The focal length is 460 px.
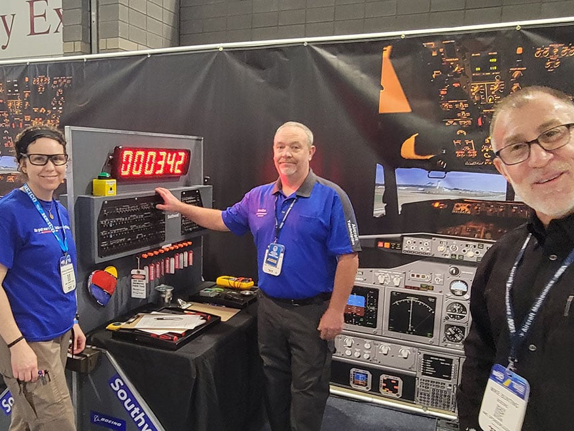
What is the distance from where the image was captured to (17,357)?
1777 mm

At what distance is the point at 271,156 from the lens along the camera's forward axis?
3.24 metres

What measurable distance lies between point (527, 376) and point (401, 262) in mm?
1765

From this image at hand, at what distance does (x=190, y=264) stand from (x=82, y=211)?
937 millimetres

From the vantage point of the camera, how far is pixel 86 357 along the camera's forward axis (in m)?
2.11

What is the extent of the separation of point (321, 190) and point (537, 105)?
4.34 feet

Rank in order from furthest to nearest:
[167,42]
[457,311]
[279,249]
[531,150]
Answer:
[167,42], [457,311], [279,249], [531,150]

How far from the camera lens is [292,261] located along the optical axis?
2.31 metres

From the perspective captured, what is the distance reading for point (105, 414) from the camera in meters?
2.24

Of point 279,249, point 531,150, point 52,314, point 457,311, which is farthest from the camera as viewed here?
point 457,311

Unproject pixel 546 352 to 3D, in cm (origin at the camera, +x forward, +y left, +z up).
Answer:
(114, -65, -35)

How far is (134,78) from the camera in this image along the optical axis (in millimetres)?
3584

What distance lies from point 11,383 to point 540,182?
2042mm

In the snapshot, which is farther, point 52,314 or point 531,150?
point 52,314

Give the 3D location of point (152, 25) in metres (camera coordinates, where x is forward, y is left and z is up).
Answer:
(4.60, 1.34, 1.90)

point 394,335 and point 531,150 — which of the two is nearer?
point 531,150

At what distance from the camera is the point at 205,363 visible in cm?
209

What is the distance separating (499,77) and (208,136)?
199 centimetres

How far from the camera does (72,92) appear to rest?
3.79m

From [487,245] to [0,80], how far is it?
4.17 m

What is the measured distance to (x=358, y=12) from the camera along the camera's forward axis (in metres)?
4.18

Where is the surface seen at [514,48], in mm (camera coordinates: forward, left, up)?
(2556, -1285, 946)

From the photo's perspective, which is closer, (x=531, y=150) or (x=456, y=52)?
(x=531, y=150)
